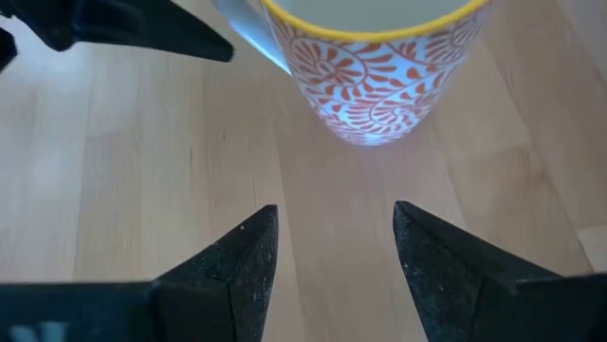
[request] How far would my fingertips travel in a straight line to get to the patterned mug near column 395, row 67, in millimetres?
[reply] 55 mm from the fingertips.
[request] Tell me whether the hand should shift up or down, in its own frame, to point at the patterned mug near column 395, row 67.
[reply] Shift up.
